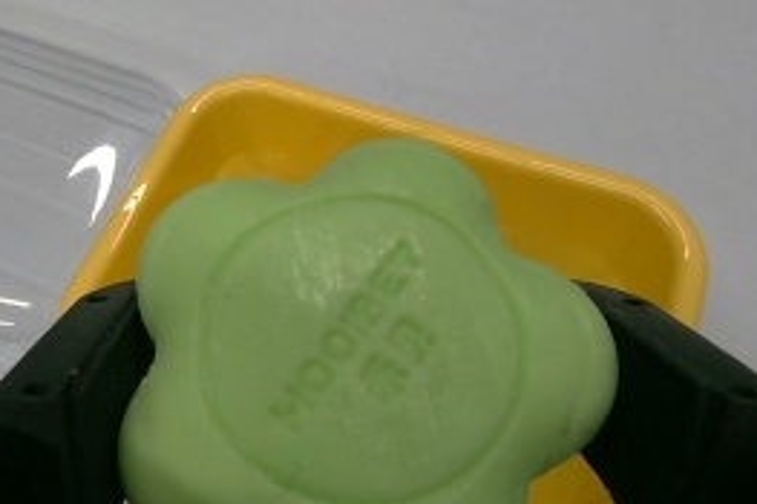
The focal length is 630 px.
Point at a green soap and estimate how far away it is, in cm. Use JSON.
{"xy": [381, 378], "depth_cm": 6.8}
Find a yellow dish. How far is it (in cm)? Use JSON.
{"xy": [591, 220], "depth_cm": 14.8}
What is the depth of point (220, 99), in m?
0.16
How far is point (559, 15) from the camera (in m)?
0.21
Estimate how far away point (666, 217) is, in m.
0.14
